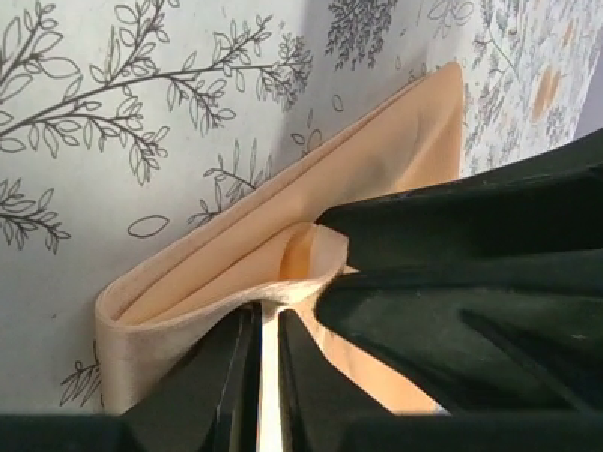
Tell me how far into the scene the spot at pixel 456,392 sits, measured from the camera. Approx. 6.4 in
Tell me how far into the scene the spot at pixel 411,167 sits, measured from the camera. Approx. 8.9 in
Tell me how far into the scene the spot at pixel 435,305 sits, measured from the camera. Approx. 5.9 in
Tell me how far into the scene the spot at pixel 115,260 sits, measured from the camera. Approx. 4.7 in
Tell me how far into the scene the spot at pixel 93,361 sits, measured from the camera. Approx. 4.8 in
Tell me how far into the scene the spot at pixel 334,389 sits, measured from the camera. Approx. 3.7 in
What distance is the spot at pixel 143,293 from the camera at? Approx. 4.9 in
